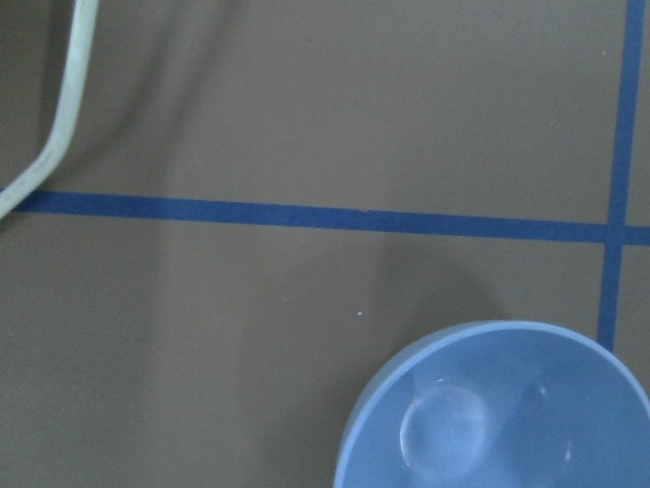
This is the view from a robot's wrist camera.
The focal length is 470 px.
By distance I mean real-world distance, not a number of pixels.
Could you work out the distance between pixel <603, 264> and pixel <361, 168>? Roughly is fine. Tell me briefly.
Best guess: 5 inches.
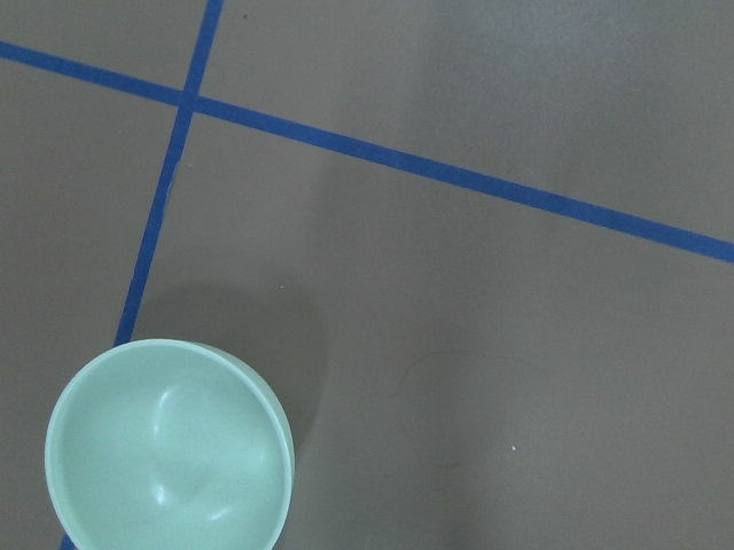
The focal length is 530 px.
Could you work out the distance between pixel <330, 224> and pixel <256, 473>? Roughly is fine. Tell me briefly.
Best guess: 6 inches.
